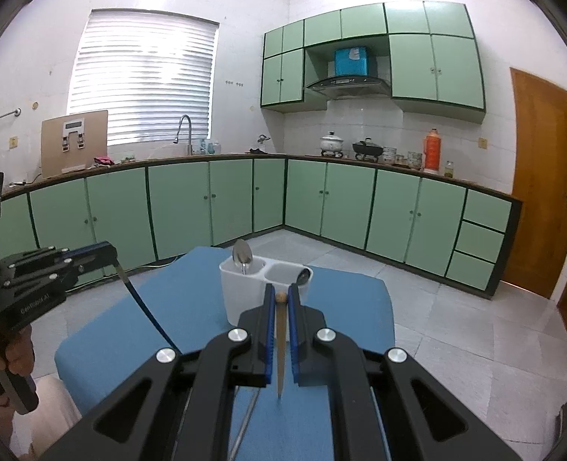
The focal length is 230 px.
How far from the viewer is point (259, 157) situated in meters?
1.967

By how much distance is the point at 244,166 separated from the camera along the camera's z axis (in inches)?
73.59

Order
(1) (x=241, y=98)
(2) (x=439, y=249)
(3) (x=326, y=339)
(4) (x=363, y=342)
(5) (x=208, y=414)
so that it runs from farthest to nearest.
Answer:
(1) (x=241, y=98)
(2) (x=439, y=249)
(4) (x=363, y=342)
(3) (x=326, y=339)
(5) (x=208, y=414)

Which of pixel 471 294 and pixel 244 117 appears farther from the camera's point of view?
pixel 244 117

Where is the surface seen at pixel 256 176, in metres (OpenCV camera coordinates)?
(-0.236, -0.482, 2.006)

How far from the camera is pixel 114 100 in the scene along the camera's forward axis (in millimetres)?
1282

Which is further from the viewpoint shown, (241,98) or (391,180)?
(241,98)

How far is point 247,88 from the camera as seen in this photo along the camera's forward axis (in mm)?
2201

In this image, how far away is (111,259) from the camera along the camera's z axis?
0.157 m

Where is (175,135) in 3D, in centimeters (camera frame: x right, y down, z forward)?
(-98.7, -87.7, 182.2)

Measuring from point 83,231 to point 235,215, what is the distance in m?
1.235

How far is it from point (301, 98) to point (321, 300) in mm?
2124

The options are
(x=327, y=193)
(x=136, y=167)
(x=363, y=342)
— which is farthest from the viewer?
(x=327, y=193)

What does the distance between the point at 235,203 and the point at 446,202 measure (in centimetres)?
164.9

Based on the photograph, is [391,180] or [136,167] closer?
[136,167]

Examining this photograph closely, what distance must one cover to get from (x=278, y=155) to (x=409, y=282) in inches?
63.63

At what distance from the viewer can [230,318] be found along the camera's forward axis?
399 mm

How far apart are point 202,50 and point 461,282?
3.075m

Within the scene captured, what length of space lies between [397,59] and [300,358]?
81.55 inches

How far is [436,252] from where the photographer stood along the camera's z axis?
4.688 ft

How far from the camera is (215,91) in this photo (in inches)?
76.88

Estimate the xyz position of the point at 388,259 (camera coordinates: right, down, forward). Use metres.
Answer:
(0.859, 0.231, 1.739)

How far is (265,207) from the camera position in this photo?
7.173ft
